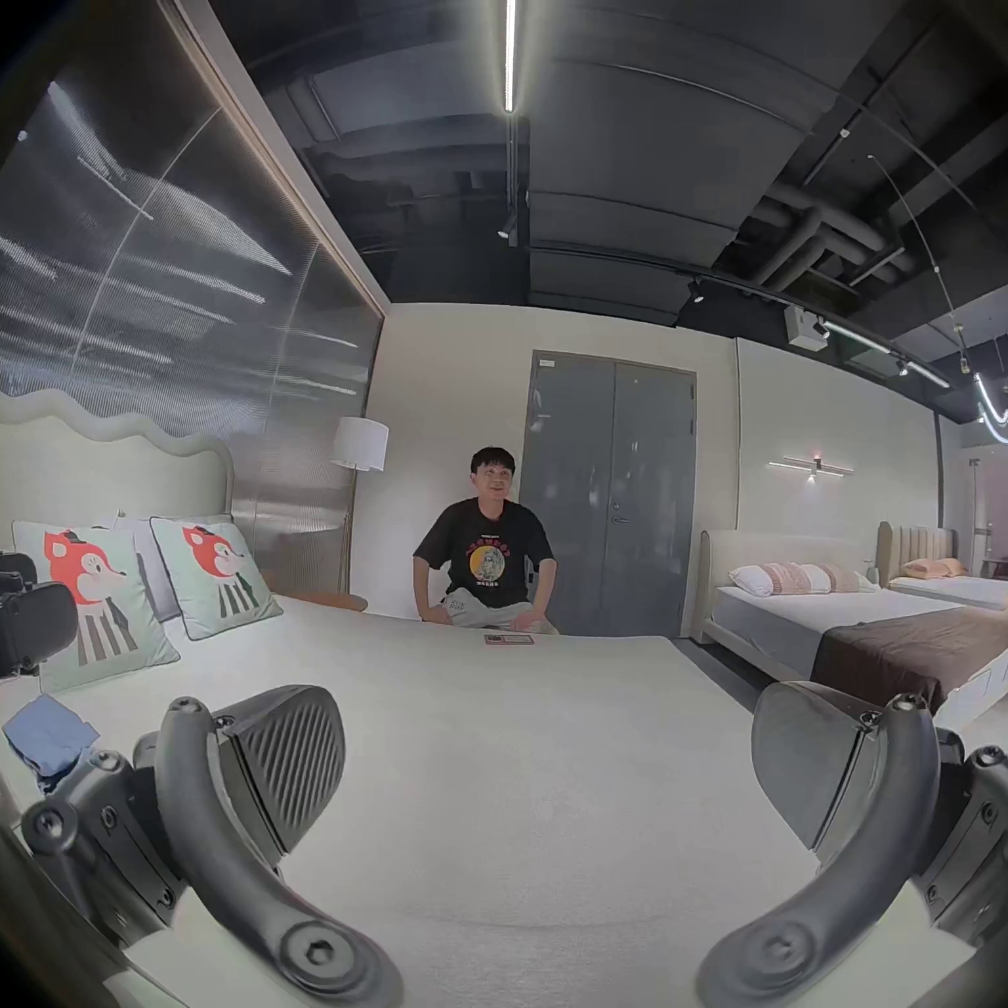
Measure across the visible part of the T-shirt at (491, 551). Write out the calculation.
Real size ≈ 46.7 cm
Opposite edges: (438, 518), (524, 572)
Size in pixels = √((524 - 438)² + (572 - 518)²) = 102 px
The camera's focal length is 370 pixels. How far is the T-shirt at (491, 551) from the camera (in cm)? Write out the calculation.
Depth = focal length × real size / size in pixels = 370 × 46.7 / 102 = 169.4 cm
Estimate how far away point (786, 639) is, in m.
1.714
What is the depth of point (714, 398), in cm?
306.0
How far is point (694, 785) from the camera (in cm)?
48.4
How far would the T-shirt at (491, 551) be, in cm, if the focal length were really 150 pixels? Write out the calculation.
Depth = focal length × real size / size in pixels = 150 × 46.7 / 102 = 68.7 cm
